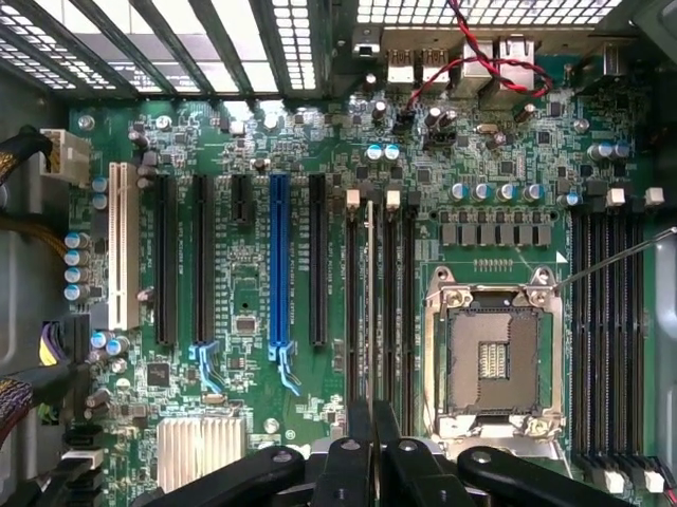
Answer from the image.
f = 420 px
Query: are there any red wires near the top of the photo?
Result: yes, there are
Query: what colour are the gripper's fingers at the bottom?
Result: the gripper's fingers are black.
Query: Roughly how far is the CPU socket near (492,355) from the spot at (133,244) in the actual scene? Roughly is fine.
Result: 20 cm
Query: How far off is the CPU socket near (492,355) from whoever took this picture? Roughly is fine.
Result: 23 cm
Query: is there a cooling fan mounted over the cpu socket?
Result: no, there isn't
